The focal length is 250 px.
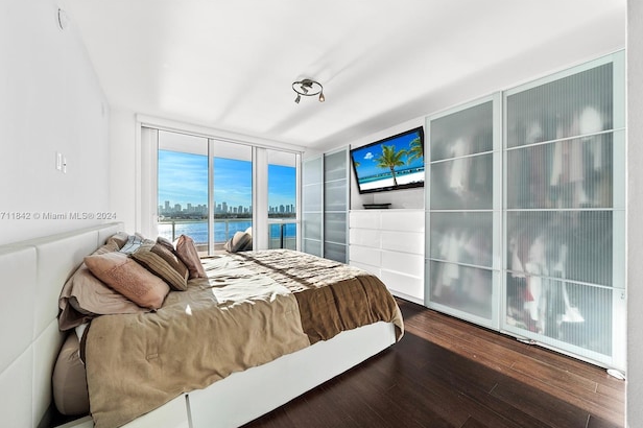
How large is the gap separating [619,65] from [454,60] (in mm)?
1136

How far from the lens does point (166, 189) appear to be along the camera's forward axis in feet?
12.6

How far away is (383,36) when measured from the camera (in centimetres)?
192

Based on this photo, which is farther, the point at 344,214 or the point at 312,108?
the point at 344,214

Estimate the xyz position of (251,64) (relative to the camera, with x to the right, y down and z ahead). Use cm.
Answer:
(-64, -135, 225)

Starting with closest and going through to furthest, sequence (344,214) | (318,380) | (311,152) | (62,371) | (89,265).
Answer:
(62,371) < (89,265) < (318,380) < (344,214) < (311,152)

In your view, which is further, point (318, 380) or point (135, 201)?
point (135, 201)

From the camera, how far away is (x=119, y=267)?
1.35 m

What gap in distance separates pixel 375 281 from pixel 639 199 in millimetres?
1640

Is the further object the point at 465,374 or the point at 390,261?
the point at 390,261

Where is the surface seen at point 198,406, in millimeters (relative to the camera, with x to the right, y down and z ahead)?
(-642, 1004, 1279)

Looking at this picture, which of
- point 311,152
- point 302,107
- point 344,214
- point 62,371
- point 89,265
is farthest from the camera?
point 311,152

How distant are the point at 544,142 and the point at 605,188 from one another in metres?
0.58

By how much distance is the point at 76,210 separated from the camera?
1.85 meters

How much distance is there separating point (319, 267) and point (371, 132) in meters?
2.72

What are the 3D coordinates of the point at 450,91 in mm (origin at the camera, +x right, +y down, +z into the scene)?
(1412, -1347, 2795)

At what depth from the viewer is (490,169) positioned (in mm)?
2679

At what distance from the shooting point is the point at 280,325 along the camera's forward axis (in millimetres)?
1583

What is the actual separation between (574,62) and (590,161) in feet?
2.84

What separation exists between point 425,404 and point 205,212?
3882 mm

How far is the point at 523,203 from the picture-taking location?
2455 mm

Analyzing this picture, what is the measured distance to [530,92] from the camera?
2.42 m

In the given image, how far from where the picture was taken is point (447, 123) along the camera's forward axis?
3045 millimetres
